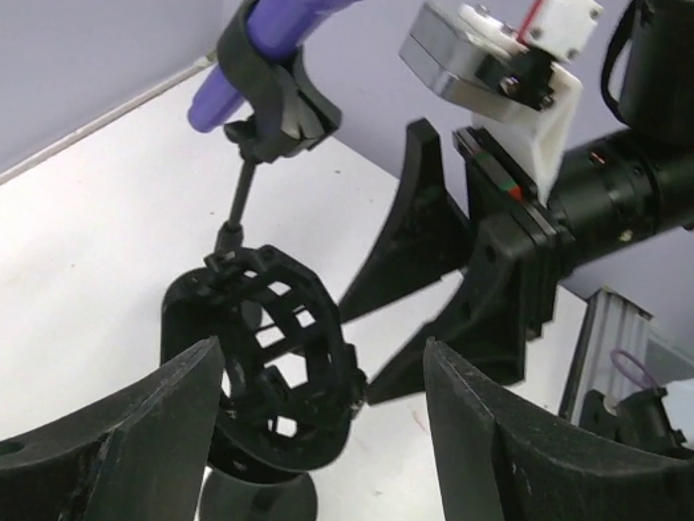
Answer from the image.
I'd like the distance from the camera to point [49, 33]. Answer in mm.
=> 577 mm
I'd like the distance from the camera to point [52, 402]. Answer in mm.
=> 473 mm
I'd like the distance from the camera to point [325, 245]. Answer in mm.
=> 699 mm
